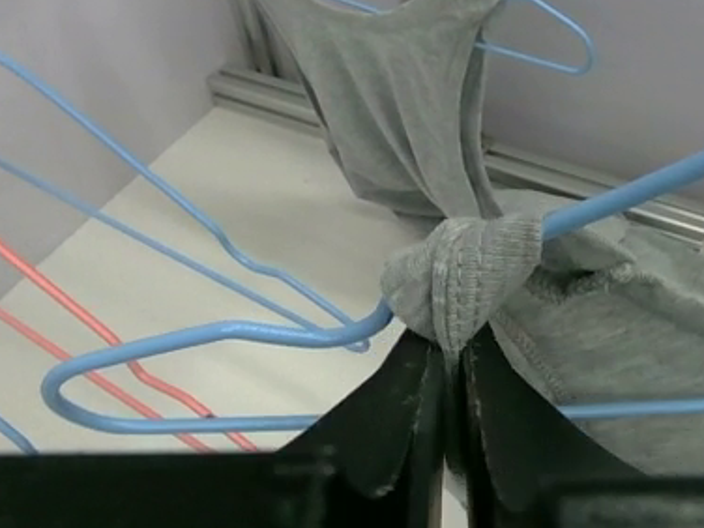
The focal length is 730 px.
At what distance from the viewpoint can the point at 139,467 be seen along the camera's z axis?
3.7 cm

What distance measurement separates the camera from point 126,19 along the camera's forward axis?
0.78 metres

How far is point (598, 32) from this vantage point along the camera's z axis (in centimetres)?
62.0

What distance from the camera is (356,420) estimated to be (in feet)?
0.30

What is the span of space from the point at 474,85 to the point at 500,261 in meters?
0.37

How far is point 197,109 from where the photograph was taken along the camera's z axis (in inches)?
36.21

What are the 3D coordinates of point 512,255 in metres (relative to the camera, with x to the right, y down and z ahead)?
(0.027, -0.001, 0.121)

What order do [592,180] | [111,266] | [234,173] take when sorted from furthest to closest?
[234,173] > [111,266] > [592,180]

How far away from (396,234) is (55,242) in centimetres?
36.4

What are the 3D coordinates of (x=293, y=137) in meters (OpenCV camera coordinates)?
(-0.068, -0.152, 0.886)

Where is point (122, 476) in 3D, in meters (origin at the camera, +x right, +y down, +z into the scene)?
(-0.011, 0.010, 0.037)

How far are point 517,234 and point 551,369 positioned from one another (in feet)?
0.19

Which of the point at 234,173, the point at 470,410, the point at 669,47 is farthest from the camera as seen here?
the point at 234,173

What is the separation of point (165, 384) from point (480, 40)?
0.42 meters

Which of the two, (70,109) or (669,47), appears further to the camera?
(70,109)

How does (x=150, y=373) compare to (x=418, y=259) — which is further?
(x=150, y=373)

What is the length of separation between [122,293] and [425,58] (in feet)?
1.45

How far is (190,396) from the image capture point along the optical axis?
26.88 inches

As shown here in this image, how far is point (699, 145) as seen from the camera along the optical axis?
64.9cm

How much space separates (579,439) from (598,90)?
2.137ft

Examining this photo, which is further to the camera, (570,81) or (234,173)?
(234,173)

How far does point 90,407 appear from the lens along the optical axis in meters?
0.70

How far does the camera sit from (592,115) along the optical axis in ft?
2.28
